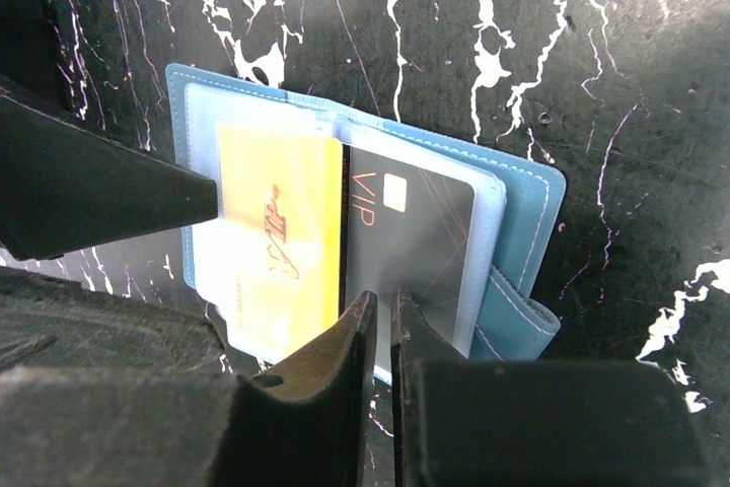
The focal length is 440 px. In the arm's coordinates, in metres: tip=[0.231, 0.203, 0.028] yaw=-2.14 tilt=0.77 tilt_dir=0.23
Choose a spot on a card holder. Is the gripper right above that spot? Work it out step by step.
Card holder: pixel (516, 324)
Spot straight below the gripper: (408, 283)
Gap right in the image ≈ 0.044 m
Gap up in the image ≈ 0.001 m
Image right, in the arm's axes = (cos(yaw), sin(yaw)) = (cos(-2.14), sin(-2.14)) = (-0.539, -0.842)
Image up, in the arm's axes = (-sin(yaw), cos(yaw)) = (0.842, -0.539)
Move = gap right * image right + gap up * image up = 0.044 * (-0.539, -0.842) + 0.001 * (0.842, -0.539) = (-0.023, -0.038) m
New position = tip + move = (0.231, 0.203) + (-0.023, -0.038) = (0.208, 0.165) m
Distance to move = sqrt((-0.023)^2 + (-0.038)^2) = 0.044 m
Lined up (within 0.02 m)? 0.044 >= 0.02, so no
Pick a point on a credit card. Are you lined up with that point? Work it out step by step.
Credit card: pixel (280, 167)
Spot straight below the gripper: (408, 283)
Gap right in the image ≈ -0.037 m
Gap up in the image ≈ 0.041 m
Image right, in the arm's axes = (cos(yaw), sin(yaw)) = (cos(-2.14), sin(-2.14)) = (-0.539, -0.842)
Image up, in the arm's axes = (-sin(yaw), cos(yaw)) = (0.842, -0.539)
Move = gap right * image right + gap up * image up = -0.037 * (-0.539, -0.842) + 0.041 * (0.842, -0.539) = (0.054, 0.009) m
New position = tip + move = (0.231, 0.203) + (0.054, 0.009) = (0.285, 0.212) m
Distance to move = sqrt(0.054^2 + 0.009^2) = 0.055 m
Lined up (within 0.02 m)? 0.055 >= 0.02, so no
